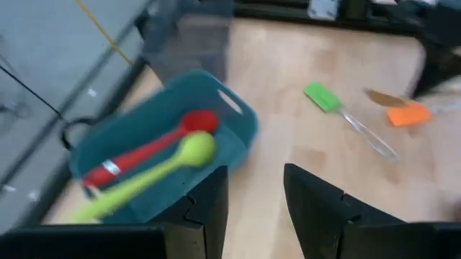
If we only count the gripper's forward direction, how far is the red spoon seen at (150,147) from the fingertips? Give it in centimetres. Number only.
19.0
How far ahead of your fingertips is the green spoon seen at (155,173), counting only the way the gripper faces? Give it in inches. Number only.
5.4
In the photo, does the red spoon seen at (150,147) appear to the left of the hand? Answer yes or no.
Yes
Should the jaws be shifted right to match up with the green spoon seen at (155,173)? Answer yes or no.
No
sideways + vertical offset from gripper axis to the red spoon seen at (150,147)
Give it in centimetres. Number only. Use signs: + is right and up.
(-12.0, -7.1)
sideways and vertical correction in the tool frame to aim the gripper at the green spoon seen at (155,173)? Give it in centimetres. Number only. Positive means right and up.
(-9.8, -8.1)
